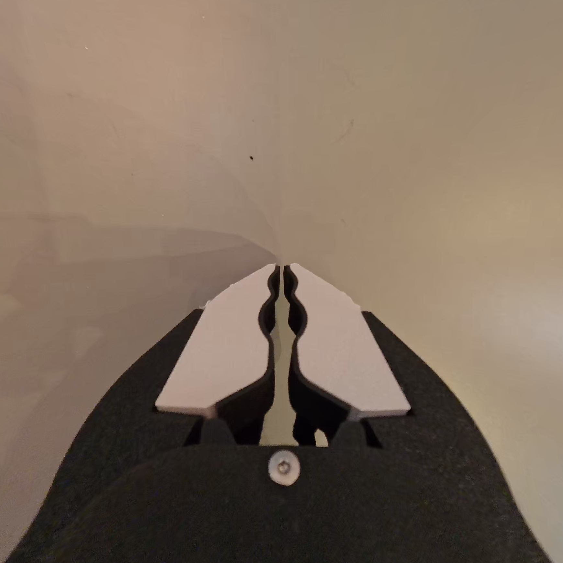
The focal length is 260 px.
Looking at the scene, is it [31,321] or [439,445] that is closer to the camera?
[439,445]

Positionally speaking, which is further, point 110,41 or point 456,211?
point 456,211

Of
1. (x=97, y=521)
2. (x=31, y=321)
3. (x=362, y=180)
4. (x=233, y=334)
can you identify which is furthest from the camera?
(x=362, y=180)

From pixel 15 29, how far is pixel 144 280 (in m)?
0.121

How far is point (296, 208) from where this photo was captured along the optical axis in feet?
0.500

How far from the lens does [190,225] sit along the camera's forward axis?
0.453ft

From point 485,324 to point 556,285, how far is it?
0.250 feet

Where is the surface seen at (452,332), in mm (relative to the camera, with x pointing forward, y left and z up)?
(183, -121, -36)

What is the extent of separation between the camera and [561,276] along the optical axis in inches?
8.18

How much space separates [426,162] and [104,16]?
191 millimetres

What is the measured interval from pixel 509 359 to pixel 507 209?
4.43 inches

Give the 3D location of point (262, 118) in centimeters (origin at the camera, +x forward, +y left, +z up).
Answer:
(14.6, 1.1, 9.0)

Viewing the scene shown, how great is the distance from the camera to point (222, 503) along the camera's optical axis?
4.4 cm

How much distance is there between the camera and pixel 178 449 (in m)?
0.051

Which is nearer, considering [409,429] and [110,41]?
[409,429]

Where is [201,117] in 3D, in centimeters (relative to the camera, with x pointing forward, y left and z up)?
(13.8, 4.2, 8.5)

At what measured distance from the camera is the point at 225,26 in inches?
5.53

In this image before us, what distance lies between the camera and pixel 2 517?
0.118 metres

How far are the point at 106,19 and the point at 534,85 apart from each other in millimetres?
278

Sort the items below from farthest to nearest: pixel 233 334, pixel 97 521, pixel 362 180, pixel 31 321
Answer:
pixel 362 180, pixel 31 321, pixel 233 334, pixel 97 521

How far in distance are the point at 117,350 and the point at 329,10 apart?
8.72 inches

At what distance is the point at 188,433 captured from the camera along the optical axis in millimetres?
57

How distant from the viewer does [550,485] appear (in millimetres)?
210
